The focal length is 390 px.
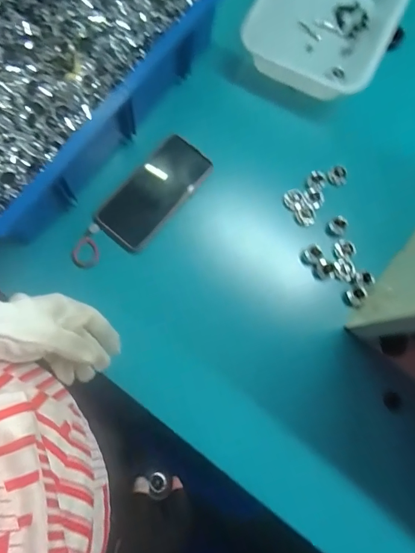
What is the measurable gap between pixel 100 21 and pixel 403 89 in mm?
502

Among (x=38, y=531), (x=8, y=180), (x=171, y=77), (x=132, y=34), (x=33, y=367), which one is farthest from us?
(x=171, y=77)

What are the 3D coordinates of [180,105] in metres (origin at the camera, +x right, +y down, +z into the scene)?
(-0.043, -0.265, 0.600)

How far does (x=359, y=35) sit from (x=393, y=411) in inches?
23.30

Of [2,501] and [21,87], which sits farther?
[21,87]

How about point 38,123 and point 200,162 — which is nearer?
point 38,123

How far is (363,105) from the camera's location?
0.680 m

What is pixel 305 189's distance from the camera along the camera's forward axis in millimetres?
575

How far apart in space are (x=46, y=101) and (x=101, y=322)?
0.973 ft

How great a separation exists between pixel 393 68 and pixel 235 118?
0.913 feet

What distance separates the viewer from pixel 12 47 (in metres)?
0.522

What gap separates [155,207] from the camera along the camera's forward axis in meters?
0.533

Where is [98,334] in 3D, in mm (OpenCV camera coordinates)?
(-117, 62, 413)

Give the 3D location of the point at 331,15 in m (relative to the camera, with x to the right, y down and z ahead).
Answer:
(0.204, -0.434, 0.659)

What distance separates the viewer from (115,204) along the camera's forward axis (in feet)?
1.729

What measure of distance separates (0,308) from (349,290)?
43.1 centimetres

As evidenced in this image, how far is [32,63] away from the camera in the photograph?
20.49 inches

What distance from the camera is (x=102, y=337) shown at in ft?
1.365

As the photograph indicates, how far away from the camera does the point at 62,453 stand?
0.335 metres

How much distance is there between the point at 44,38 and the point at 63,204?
234 mm

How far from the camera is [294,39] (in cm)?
62.1

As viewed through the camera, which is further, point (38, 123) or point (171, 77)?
point (171, 77)

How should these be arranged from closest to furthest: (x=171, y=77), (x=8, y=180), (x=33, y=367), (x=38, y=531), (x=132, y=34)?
(x=38, y=531)
(x=33, y=367)
(x=8, y=180)
(x=132, y=34)
(x=171, y=77)
